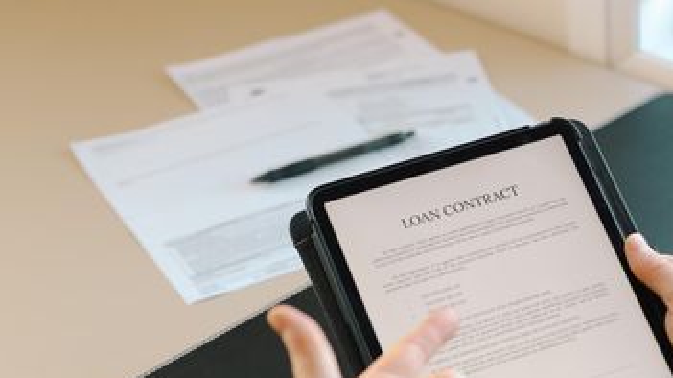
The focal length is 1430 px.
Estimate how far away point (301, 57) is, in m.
1.409
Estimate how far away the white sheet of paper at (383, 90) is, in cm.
135.8
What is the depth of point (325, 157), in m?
1.239
